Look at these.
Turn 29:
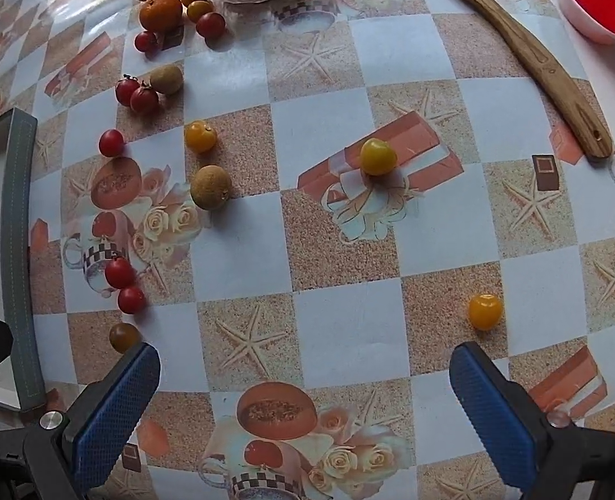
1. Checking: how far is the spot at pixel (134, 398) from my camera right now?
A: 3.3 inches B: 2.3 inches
A
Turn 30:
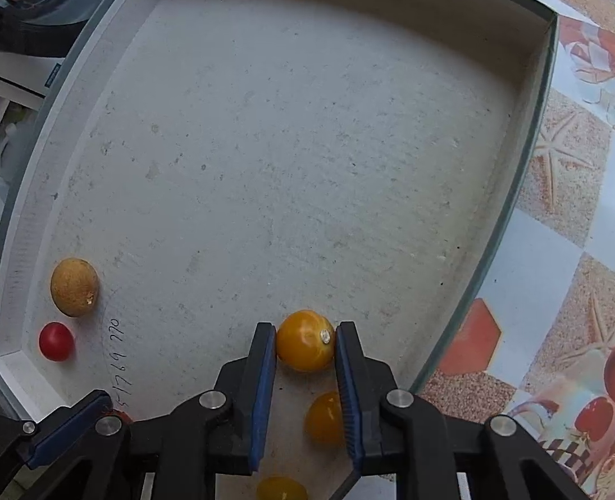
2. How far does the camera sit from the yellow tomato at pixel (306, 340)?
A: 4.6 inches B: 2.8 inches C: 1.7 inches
A
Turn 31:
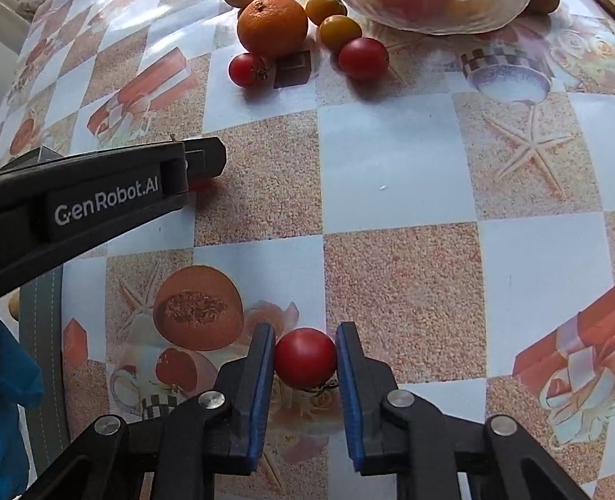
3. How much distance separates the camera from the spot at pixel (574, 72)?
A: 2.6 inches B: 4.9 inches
B
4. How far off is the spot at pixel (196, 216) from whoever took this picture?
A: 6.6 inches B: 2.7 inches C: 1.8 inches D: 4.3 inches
A
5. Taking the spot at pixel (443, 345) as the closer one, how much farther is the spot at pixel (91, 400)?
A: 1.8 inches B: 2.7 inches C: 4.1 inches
A
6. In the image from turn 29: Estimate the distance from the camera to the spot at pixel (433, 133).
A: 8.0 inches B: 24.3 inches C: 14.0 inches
A
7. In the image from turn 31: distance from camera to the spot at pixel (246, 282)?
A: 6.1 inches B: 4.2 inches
A
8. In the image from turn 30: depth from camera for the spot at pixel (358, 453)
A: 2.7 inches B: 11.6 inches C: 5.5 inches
A
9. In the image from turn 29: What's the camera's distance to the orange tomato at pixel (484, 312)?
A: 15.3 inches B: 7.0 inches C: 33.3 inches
B
